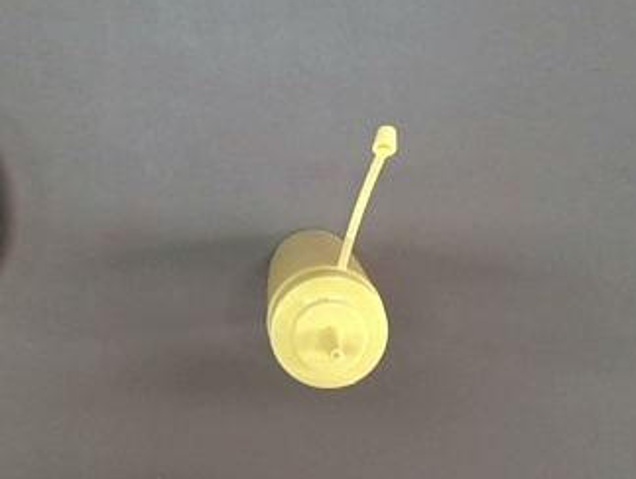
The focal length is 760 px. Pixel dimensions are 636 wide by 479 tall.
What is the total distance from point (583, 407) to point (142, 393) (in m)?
0.330

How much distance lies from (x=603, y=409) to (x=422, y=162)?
0.755 feet

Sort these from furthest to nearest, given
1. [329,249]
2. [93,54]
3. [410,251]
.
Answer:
[410,251], [93,54], [329,249]

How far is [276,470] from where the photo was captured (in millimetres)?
580

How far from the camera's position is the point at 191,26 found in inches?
20.74

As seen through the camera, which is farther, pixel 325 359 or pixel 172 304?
pixel 172 304

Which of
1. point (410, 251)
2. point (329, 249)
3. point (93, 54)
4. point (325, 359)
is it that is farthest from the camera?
point (410, 251)

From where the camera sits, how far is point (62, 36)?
1.712 feet

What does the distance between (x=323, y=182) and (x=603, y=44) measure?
20.9 cm

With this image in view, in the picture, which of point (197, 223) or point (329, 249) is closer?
point (329, 249)

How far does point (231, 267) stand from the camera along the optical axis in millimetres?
553

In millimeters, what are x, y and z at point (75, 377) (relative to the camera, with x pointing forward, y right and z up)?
(559, -184, -105)

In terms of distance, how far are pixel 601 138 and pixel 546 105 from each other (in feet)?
0.149

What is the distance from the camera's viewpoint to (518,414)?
58.4cm

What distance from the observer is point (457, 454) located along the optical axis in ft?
1.924

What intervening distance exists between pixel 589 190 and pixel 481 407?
174mm

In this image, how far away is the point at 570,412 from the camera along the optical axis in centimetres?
58.6

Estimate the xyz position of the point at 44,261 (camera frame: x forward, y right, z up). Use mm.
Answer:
(544, -202, -16)

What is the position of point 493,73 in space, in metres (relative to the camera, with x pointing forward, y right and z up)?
(0.545, 0.118, 0.112)

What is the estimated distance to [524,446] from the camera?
1.931ft

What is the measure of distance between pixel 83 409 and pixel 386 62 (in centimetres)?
33.8

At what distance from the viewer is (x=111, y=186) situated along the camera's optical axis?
0.539m
